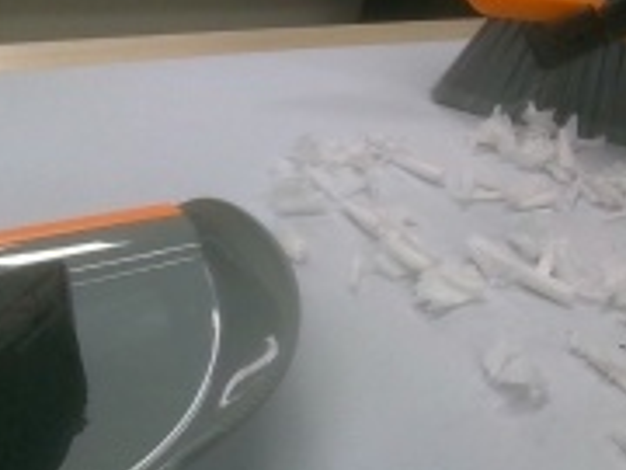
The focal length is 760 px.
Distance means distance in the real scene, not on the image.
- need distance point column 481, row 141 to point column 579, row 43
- Roughly 7.2 centimetres
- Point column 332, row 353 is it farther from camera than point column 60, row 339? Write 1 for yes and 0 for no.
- 1
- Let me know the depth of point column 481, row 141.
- Roughly 40.8 centimetres
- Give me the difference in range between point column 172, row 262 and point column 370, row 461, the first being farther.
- Roughly 6.2 centimetres
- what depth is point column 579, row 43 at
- Roughly 39.6 centimetres
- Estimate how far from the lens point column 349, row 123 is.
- Roughly 40.7 centimetres
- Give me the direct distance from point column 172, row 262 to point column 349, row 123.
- Roughly 16.9 centimetres
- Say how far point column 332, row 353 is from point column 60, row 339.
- Roughly 16.3 centimetres
